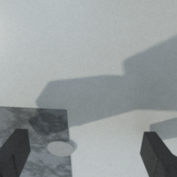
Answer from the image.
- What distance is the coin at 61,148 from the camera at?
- 127mm
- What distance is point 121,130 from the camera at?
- 115mm
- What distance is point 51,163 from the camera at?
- 147mm
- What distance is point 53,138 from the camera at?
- 123mm
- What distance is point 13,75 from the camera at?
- 89mm
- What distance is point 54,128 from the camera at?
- 115mm
